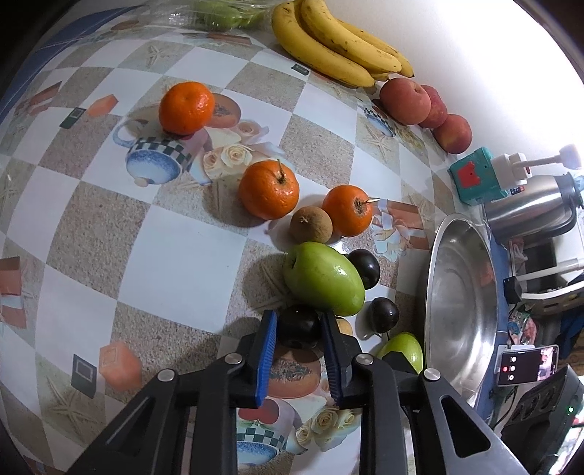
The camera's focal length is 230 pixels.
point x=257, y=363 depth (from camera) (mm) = 74
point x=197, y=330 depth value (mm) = 115
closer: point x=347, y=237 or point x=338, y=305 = point x=338, y=305
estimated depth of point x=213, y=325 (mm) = 119
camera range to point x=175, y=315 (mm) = 111
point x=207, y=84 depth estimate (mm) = 144
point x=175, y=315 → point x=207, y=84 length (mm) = 189
